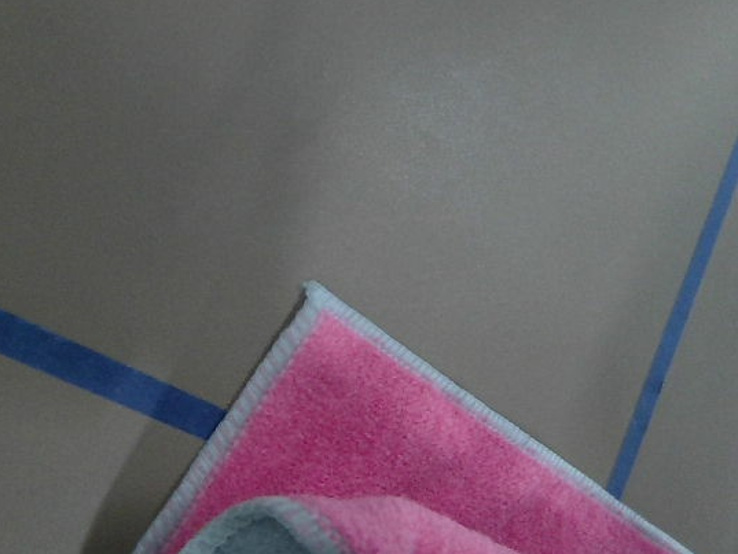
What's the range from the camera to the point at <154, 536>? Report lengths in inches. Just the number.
7.1
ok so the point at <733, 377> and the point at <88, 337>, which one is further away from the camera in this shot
point at <733, 377>
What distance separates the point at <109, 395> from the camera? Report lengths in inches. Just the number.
6.8
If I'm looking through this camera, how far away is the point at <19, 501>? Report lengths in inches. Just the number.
6.5
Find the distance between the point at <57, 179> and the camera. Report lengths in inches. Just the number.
6.5
